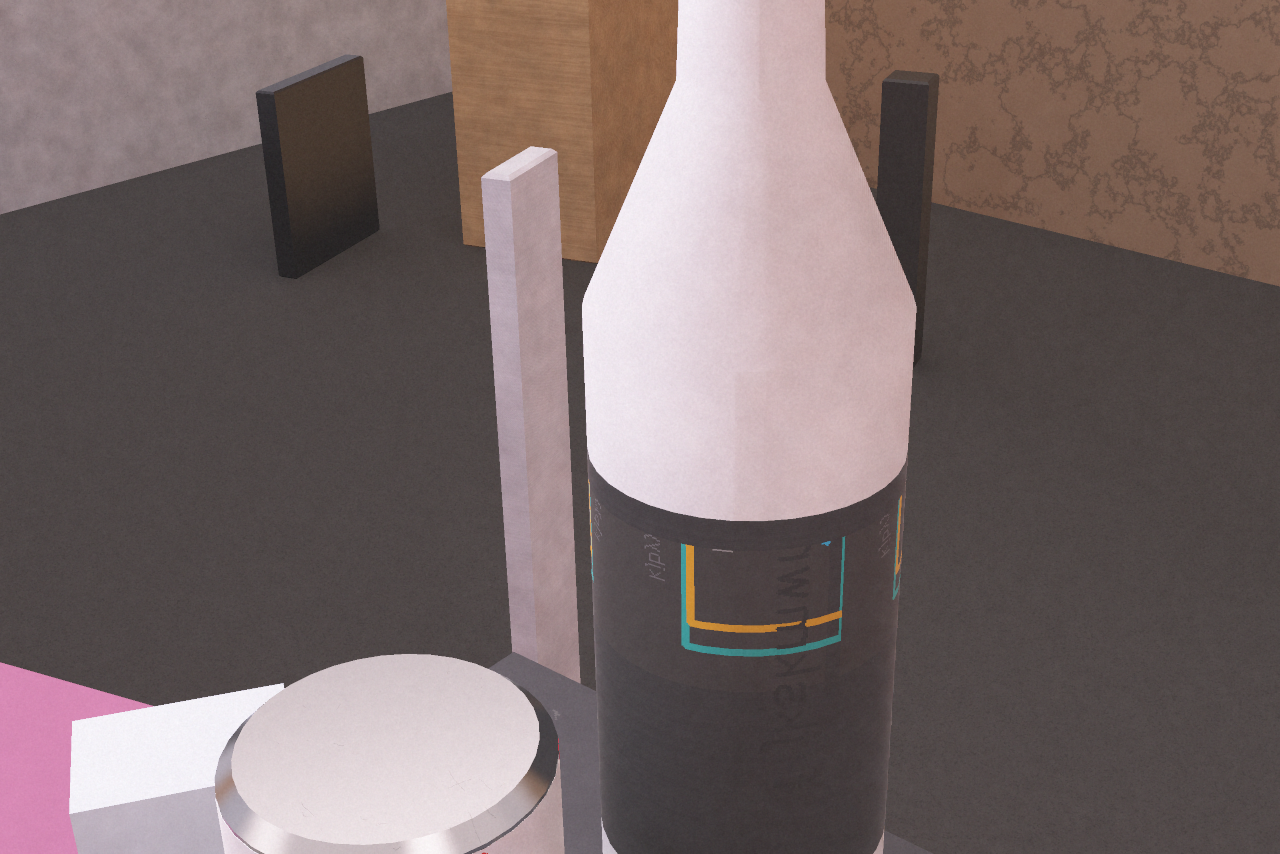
Q: Determine whether point 75,374 is located at a distance greater than 6.2 meters from the camera. Answer yes or no.
A: no
Q: Determine whether point 1216,766 is positioned at a distance of less than 4.1 meters from the camera. Answer yes or no.
A: yes
Q: Depth to point 1083,577, please.
A: roughly 2.21 meters
Q: So how far is point 1216,766 from point 1083,577?
A: roughly 0.41 meters
Q: Would you say point 1041,656 sits under 1 meter away from the camera? Answer yes or no.
A: no
Q: How far does point 648,345 lie from the point of view of this shot?
A: roughly 0.34 meters
Q: Depth check: is point 312,289 in front of point 418,671 from the camera's point of view? Answer yes or no.
A: no
